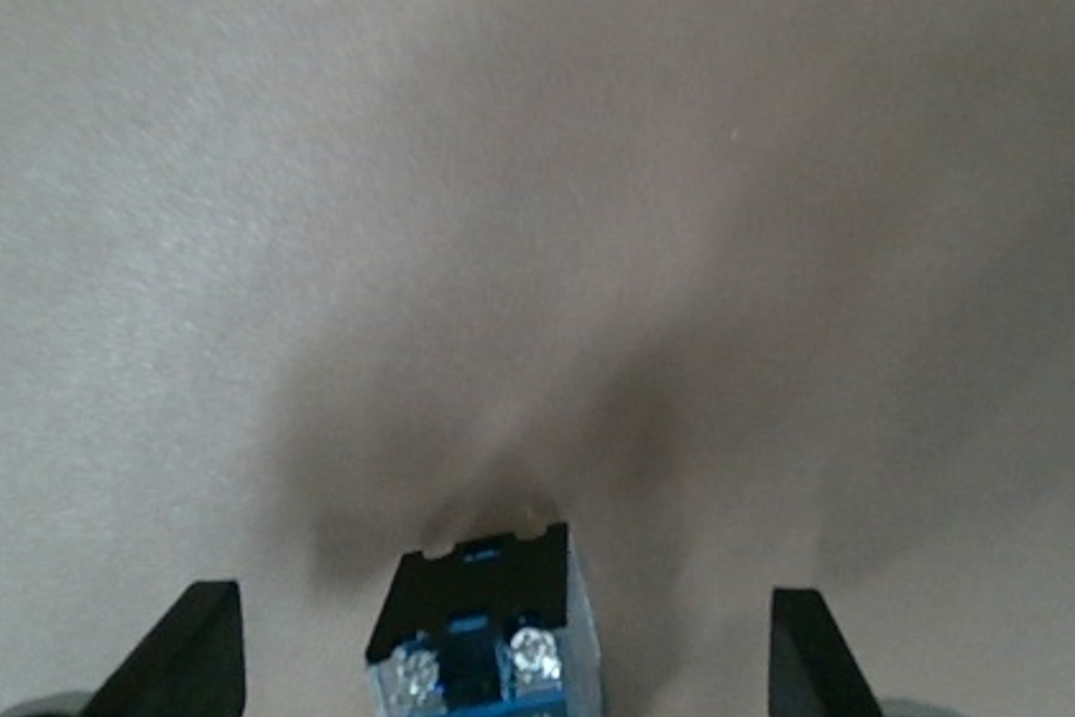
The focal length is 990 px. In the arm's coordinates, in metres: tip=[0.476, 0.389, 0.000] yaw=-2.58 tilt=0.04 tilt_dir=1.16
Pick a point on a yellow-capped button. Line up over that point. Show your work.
Yellow-capped button: at (486, 705)
Where the gripper would land: (515, 621)
Error right in the picture ≈ -0.002 m
Error up in the picture ≈ 0.000 m
Picture right, in the arm's axes = (cos(yaw), sin(yaw)) = (cos(-2.58), sin(-2.58)) = (-0.846, -0.533)
Picture up, in the arm's axes = (-sin(yaw), cos(yaw)) = (0.533, -0.846)
Move = error right × picture right + error up × picture up = -0.002 × (-0.846, -0.533) + 0.000 × (0.533, -0.846) = (0.002, 0.001) m
Goal = tip + move = (0.476, 0.389) + (0.002, 0.001) = (0.478, 0.390) m
Distance to move = √(0.002² + 0.001²) = 0.002 m
Already lined up (within 0.02 m)? 0.002 < 0.02, so yes
